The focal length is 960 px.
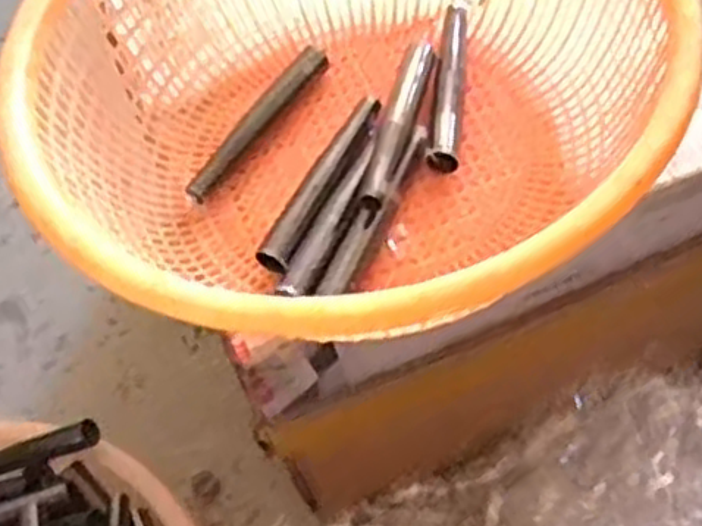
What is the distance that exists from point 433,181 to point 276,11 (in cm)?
20.1

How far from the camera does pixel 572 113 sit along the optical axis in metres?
0.660

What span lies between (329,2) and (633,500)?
1.451ft

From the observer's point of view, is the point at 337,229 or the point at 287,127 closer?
the point at 337,229

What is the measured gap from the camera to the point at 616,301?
812mm

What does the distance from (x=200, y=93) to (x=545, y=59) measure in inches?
9.99

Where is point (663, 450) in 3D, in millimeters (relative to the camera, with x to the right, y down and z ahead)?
(246, 147, 736)

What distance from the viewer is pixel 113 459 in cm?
75.9

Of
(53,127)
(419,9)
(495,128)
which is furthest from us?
(419,9)

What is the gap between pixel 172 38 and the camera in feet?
2.334

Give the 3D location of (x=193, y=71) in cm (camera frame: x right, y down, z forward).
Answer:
(-11.6, -14.2, 72.4)

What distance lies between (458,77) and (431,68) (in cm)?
2.2

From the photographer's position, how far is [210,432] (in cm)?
93.2

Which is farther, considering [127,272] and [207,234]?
[207,234]

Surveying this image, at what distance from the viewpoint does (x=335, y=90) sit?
2.302ft

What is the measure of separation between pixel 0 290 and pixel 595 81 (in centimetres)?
65.4

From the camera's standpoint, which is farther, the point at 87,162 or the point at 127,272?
the point at 87,162

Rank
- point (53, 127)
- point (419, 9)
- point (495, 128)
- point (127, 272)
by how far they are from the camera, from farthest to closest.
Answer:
point (419, 9) → point (495, 128) → point (53, 127) → point (127, 272)

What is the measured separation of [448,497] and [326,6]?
1.341ft

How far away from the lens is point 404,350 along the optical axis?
643 mm

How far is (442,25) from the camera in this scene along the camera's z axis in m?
0.703

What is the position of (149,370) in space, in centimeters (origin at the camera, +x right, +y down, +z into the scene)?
(-19.3, 10.4, 93.0)

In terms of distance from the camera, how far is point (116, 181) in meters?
0.640
